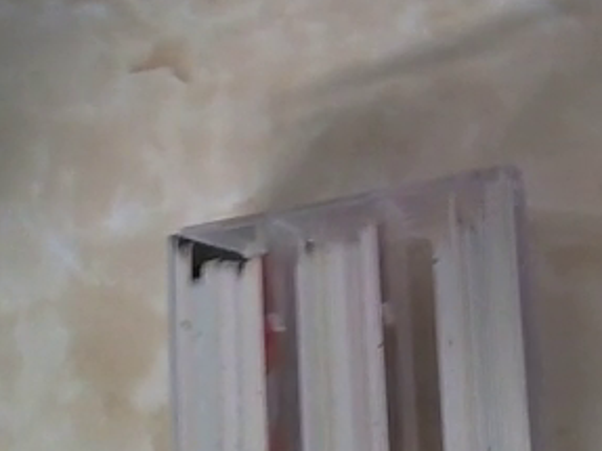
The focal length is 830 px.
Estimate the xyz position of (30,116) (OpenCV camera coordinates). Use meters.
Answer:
(-0.099, -0.041, 0.327)

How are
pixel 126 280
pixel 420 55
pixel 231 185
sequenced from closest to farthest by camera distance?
pixel 420 55 → pixel 231 185 → pixel 126 280

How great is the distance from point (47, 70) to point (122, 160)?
5.4 centimetres

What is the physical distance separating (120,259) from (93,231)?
17mm

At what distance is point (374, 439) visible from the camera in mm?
164

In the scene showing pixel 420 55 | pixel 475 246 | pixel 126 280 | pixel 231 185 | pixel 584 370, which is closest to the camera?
pixel 475 246

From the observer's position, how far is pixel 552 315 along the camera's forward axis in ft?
0.670

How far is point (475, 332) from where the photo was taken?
14.8cm

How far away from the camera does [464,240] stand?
0.151 metres

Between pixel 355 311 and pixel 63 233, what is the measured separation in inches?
6.70

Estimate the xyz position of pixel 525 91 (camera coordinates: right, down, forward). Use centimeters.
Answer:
(6.0, -3.6, 21.4)

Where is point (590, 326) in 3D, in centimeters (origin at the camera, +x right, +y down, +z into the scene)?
(7.2, 2.5, 19.8)

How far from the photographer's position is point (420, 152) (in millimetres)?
231

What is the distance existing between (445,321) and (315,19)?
13.5cm

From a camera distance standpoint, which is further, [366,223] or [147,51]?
[147,51]

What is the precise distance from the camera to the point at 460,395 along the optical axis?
0.484 ft

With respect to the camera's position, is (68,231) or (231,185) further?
(68,231)

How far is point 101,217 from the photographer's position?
301mm

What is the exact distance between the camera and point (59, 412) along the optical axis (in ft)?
0.996

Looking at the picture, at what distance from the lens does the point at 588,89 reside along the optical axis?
20.4cm

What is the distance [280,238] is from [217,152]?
0.094 metres

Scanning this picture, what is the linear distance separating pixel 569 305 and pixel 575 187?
3.0cm

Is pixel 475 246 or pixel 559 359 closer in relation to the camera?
pixel 475 246
